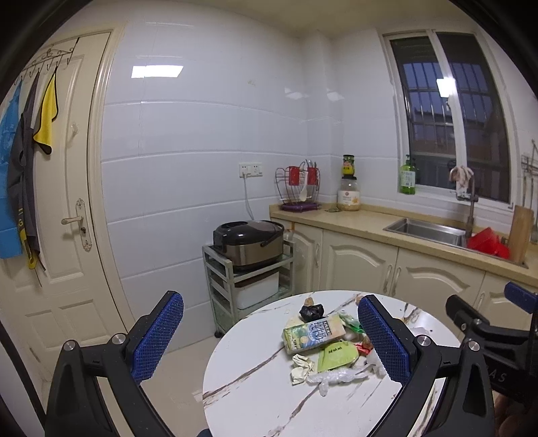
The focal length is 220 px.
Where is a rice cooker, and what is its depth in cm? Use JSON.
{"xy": [253, 244], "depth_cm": 105.5}
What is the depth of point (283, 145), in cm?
136.2
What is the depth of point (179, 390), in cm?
88.6
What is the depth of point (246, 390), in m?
0.319
